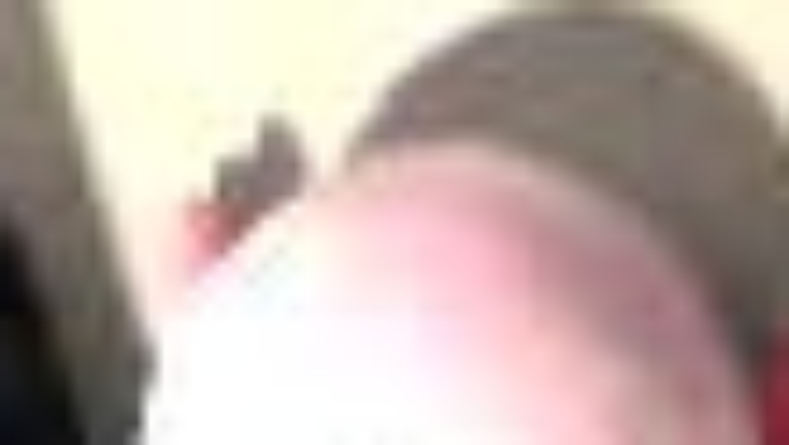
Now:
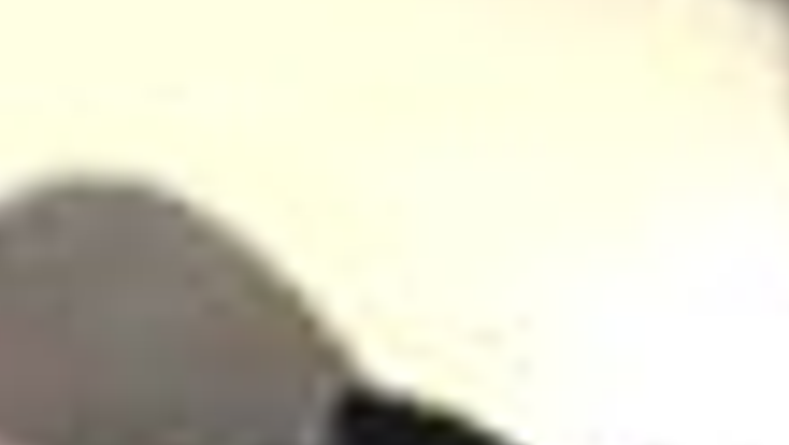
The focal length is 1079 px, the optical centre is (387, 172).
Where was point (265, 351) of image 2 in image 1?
[713, 118]
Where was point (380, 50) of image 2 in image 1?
out of view
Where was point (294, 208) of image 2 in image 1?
[757, 23]
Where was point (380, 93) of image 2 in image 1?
out of view
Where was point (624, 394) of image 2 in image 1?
out of view
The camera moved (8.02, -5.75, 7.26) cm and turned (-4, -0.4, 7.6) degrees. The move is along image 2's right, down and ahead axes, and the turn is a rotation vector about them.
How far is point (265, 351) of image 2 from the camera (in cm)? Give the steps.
Match in image 1: (713, 118)
Lens distortion: small
Without the rotation = (713, 118) rotated by (4, 0.4, -7.6) degrees = (709, -2)
Disparity in x = 709 - 265 = 444 px
Pixels from centre = 709 - 387 = 322 px
Depth = (focal length · move right - pixels from centre · move ahead) / disparity = (1079 · 8.02 - 322 · 7.26) / 444 = (8653.58 - 2337.72) / 444 = 6315.86 / 444 = 14.2 cm
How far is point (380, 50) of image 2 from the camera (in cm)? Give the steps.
Match in image 1: out of view, so can't triangulate
Depth by eye ≈ 11.8 cm
